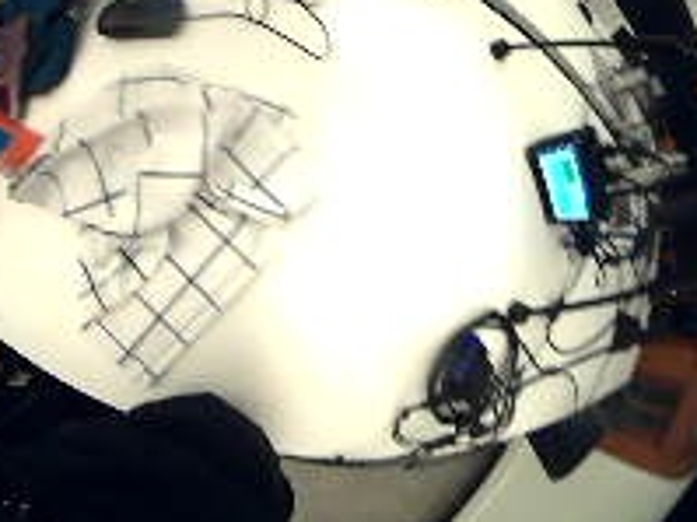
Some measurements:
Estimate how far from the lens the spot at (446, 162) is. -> Roughly 30.3 cm from the viewpoint.
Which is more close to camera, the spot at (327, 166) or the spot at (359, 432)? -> The spot at (327, 166) is closer.
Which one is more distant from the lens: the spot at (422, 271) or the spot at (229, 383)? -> The spot at (422, 271) is more distant.
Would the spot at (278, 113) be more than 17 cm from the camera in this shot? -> yes
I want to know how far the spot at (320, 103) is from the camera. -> Estimated at 24.7 cm.
